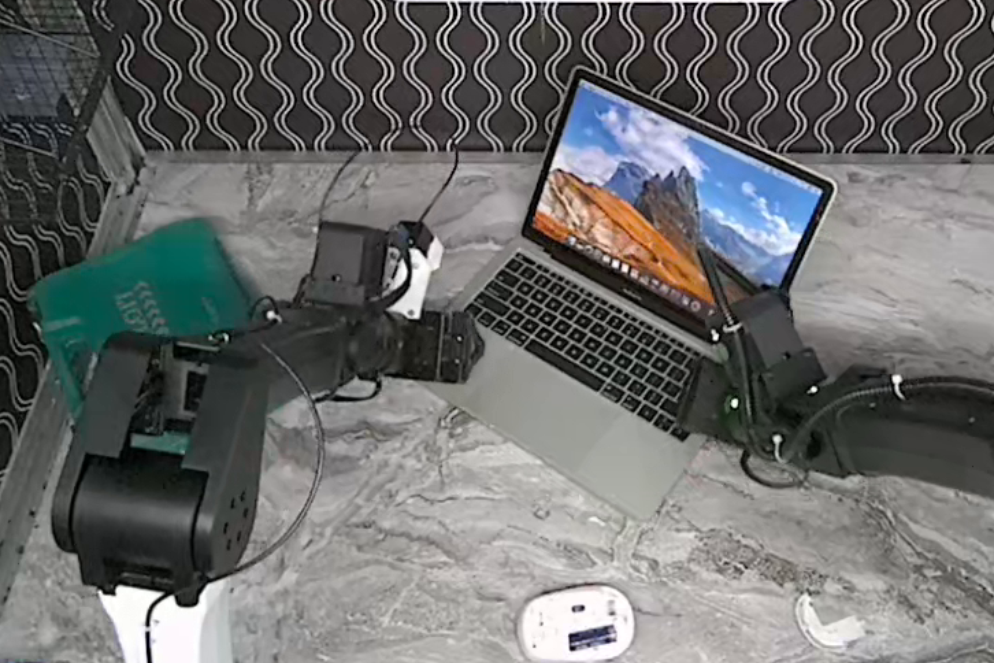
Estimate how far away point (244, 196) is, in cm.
120.0
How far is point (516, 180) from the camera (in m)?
1.204
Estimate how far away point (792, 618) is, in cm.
88.0
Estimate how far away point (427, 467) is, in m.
0.975
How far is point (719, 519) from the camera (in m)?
0.942
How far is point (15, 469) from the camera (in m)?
1.028
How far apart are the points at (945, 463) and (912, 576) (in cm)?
35.4
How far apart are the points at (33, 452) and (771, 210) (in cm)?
77.9
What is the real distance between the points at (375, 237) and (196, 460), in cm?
34.7
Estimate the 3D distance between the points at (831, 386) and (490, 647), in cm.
37.0
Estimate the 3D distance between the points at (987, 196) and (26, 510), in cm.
108.4
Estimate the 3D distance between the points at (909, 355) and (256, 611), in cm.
68.2
